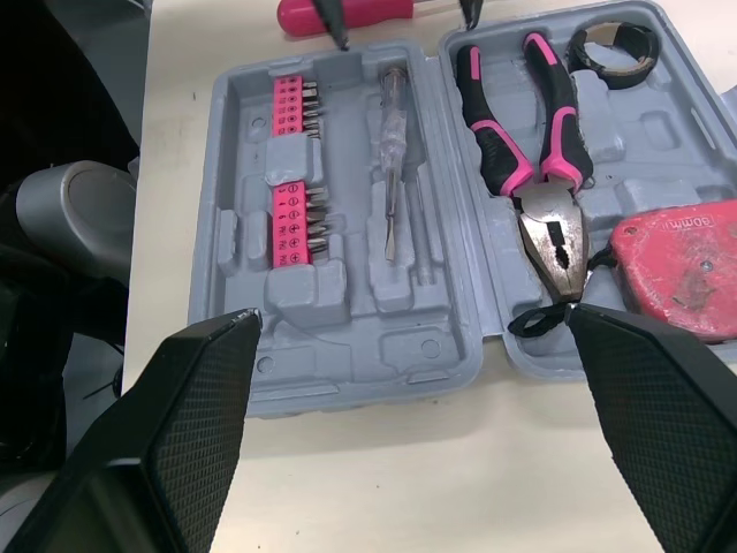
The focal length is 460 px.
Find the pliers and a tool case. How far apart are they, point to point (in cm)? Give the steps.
Pliers: pixel (551, 218), depth ≈ 19.4 cm
Tool case: pixel (362, 328), depth ≈ 19.2 cm
Difference in the image plane ≈ 9.3 cm
Depth difference = 19.4 − 19.2 = 0.2 cm
Straight-line distance = √(difference in the image plane² + depth difference²) = √(9.3² + 0.2²) = 9.3 cm
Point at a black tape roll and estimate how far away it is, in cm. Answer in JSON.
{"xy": [638, 40], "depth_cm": 23.8}
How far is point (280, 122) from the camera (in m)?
0.239
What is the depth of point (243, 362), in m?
0.090
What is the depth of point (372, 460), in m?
0.176
